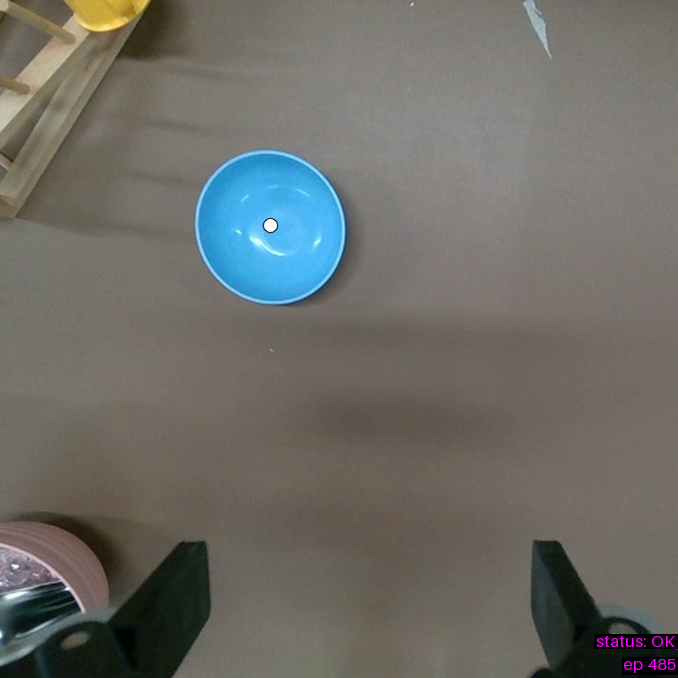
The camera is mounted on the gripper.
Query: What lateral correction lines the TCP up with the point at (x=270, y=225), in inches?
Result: 4.8 inches to the left
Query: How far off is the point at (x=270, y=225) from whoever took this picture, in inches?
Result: 20.8 inches
